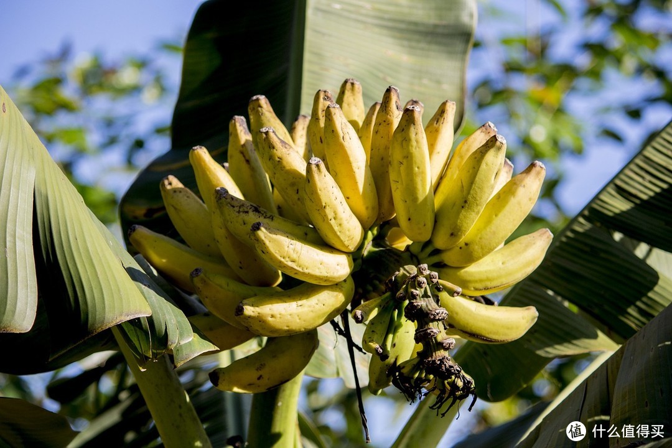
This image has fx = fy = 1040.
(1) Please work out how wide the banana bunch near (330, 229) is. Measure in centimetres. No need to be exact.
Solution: Probably around 40 cm.
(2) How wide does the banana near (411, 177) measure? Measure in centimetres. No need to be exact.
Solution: Around 4 cm across.
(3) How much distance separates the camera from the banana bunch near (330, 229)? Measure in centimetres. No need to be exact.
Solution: Roughly 97 cm.
